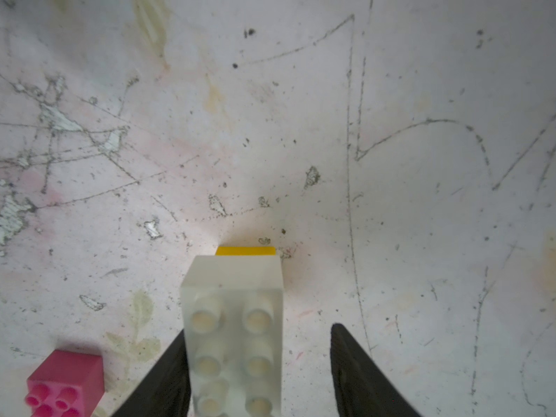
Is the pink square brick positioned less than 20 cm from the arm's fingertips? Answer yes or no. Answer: yes
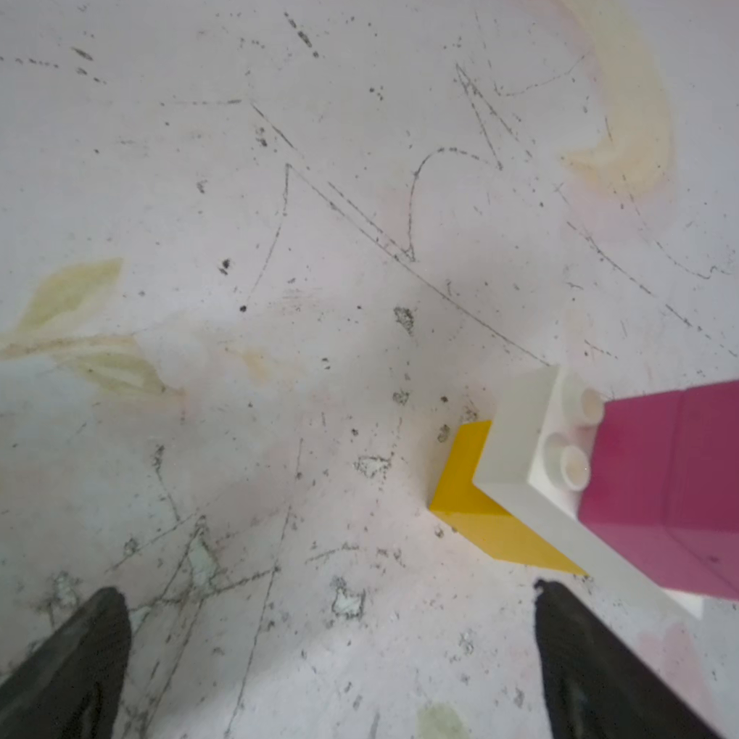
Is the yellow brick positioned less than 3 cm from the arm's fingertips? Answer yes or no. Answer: no
